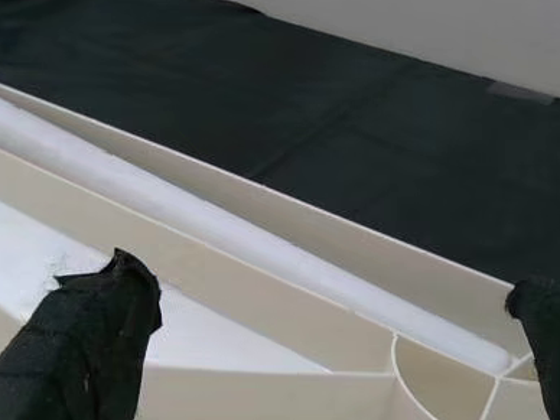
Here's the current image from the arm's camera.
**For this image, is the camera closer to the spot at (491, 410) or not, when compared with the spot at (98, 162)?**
Yep

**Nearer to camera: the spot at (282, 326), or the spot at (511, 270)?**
The spot at (282, 326)

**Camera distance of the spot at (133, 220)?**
271mm

